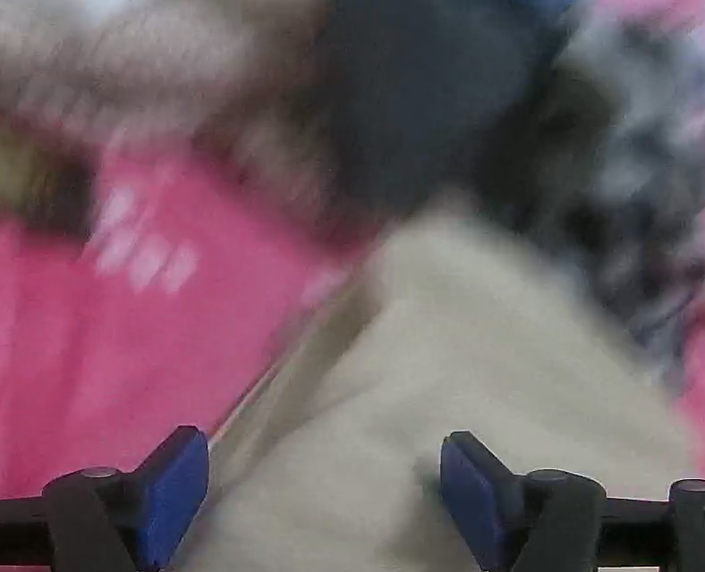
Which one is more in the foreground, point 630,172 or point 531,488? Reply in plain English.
Point 531,488, I think.

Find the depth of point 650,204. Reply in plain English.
Depth: 17.6 inches.

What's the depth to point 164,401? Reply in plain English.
Approximately 8.9 inches.

